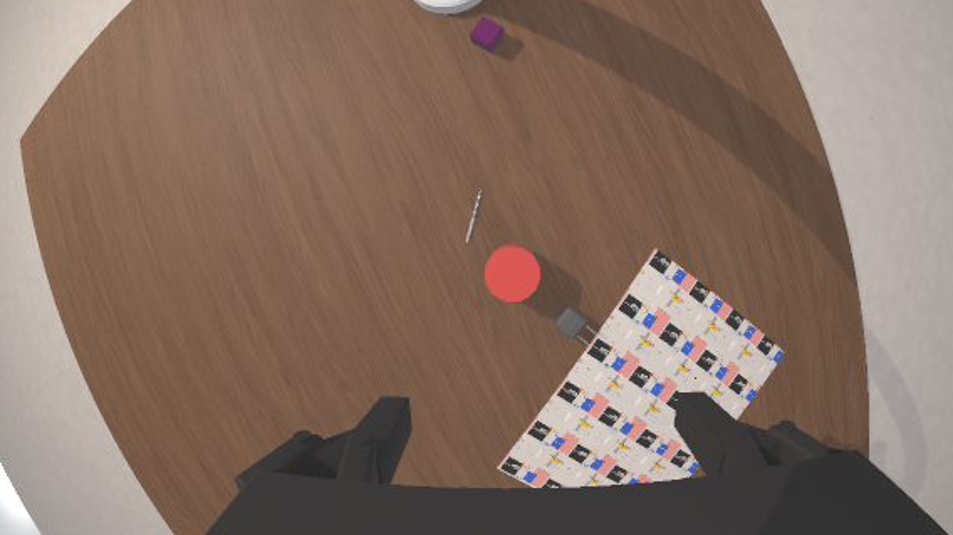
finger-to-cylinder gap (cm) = 26.7
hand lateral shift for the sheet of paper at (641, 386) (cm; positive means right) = +13.3
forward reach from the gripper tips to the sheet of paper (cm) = 30.6
